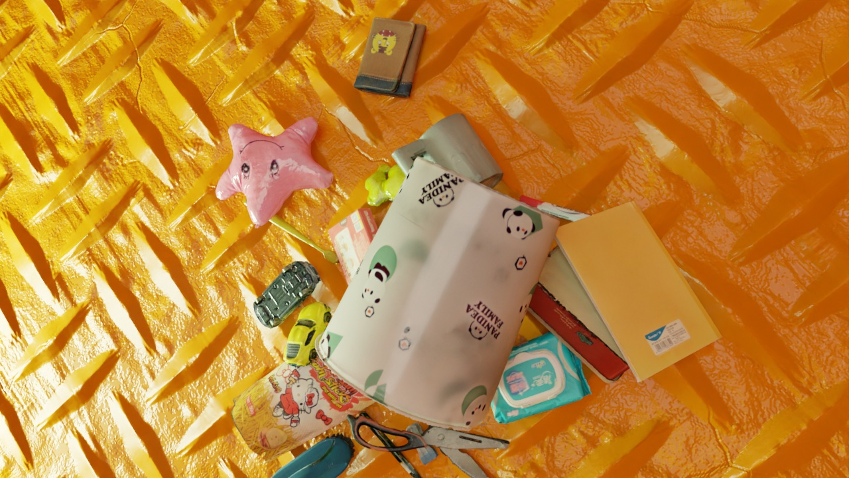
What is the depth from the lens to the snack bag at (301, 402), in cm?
88.3
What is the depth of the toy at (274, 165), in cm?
92.1
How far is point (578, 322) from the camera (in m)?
0.73
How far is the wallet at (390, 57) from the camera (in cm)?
92.0
